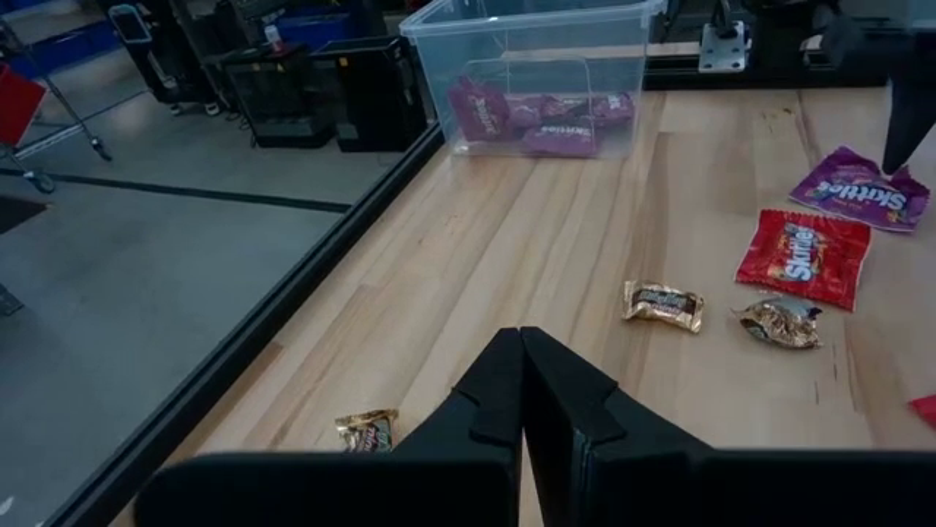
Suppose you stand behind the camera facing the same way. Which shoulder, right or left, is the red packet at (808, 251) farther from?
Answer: Left
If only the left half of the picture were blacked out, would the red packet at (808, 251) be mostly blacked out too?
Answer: No
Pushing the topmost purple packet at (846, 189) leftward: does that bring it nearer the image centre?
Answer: Yes
